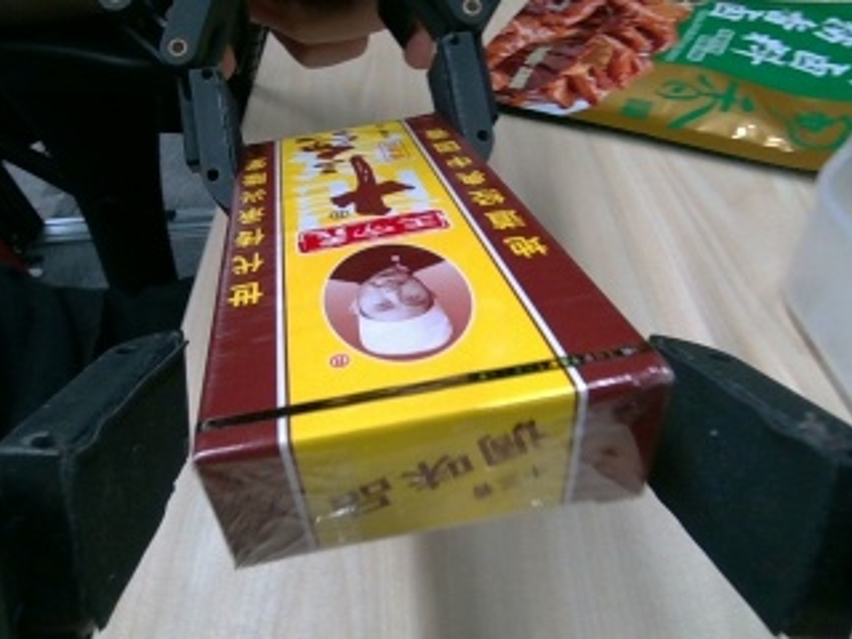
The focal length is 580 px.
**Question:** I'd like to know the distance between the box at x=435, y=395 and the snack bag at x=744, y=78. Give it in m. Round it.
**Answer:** 0.31 m

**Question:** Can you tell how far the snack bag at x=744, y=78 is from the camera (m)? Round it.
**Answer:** 0.29 m

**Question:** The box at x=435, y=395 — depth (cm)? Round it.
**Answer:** 8 cm

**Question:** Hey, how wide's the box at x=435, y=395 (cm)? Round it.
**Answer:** 6 cm

